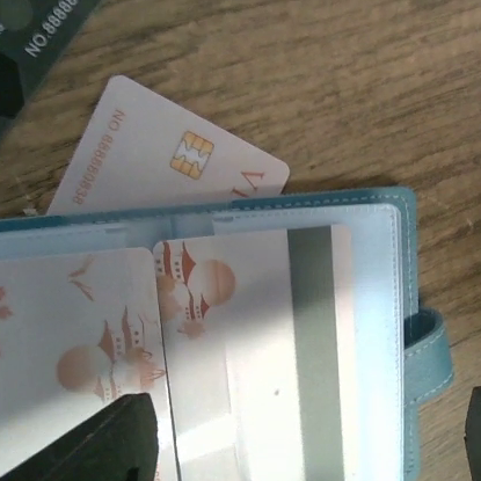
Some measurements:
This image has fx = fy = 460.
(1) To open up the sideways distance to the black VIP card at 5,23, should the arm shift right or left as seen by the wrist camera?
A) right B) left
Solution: A
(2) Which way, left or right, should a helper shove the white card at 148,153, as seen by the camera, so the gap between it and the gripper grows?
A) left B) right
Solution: A
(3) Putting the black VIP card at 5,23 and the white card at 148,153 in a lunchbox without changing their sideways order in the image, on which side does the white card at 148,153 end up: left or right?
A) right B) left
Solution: A
